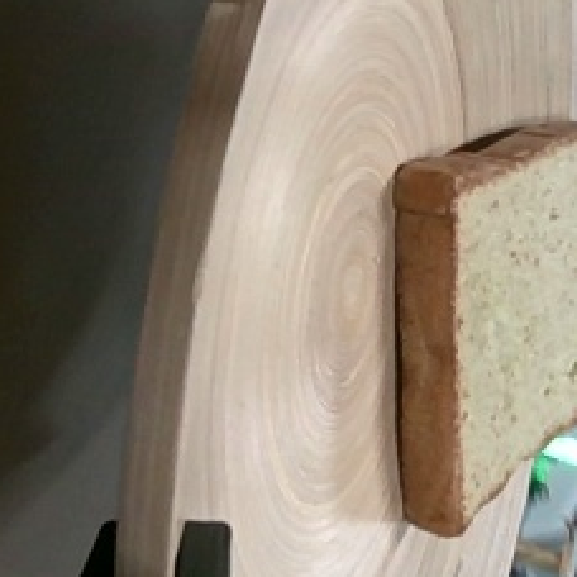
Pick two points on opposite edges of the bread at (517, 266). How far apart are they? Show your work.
Physical size ~ 11.0 cm
Edge pixels: (516, 128), (520, 464)
Size in the image = sqrt((520 - 516)**2 + (464 - 128)**2) = 336 px
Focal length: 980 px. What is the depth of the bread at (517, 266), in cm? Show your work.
Depth = focal length * physical size / size in the image = 980 * 11.0 / 336 = 32.1 cm
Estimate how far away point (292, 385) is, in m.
0.23
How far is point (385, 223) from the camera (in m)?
0.27
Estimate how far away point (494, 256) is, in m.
0.29
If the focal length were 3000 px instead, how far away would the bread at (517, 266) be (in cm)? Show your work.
Depth = focal length * physical size / size in the image = 3000 * 11.0 / 336 = 98.2 cm
